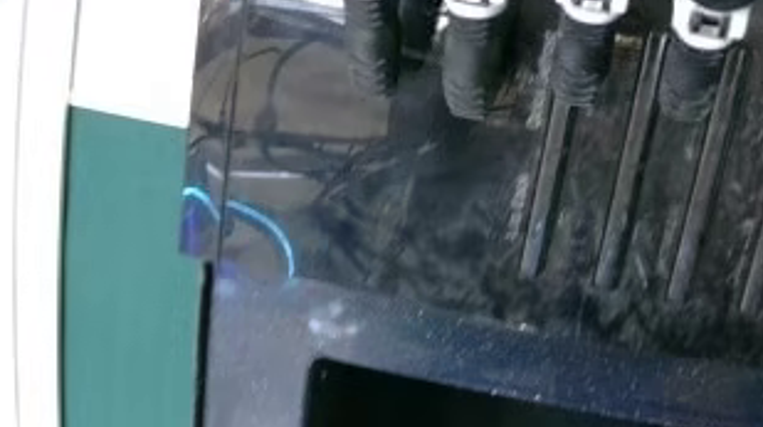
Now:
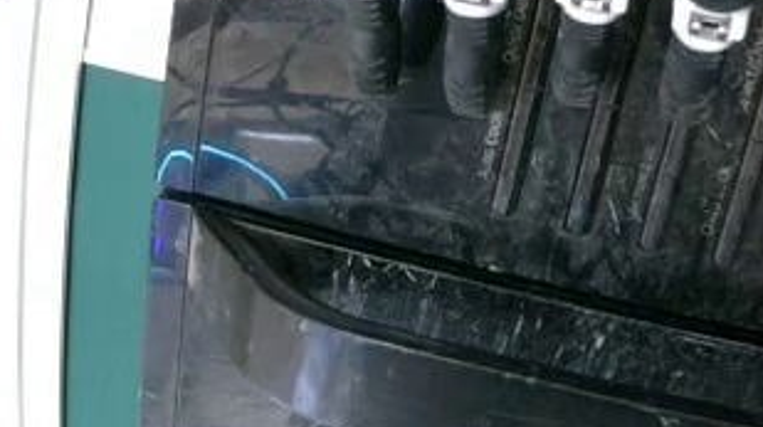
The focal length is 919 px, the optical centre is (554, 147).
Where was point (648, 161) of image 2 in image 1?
[673, 218]
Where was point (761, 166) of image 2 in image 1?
out of view
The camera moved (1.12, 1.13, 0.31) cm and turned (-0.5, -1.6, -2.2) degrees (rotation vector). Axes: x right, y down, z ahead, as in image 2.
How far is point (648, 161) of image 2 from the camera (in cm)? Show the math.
In image 1: (673, 218)
Lens distortion: small
Corrected for the turn = (673, 218) rotated by (0.5, 1.6, 2.2) degrees = (696, 215)
Parallax in y = 215 - 161 = 54 px
Pixels from centre = 215 - 147 = 68 px
Depth = (focal length · move down - pixels from centre · move ahead) / parallax = (919 · 1.13 - 68 · 0.31) / 54 = (1038.47 - 21.08) / 54 = 1017.39 / 54 = 18.8 cm
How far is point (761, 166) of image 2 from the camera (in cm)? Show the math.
In image 1: out of view, so can't triangulate
Estimated depth ≈ 19.1 cm
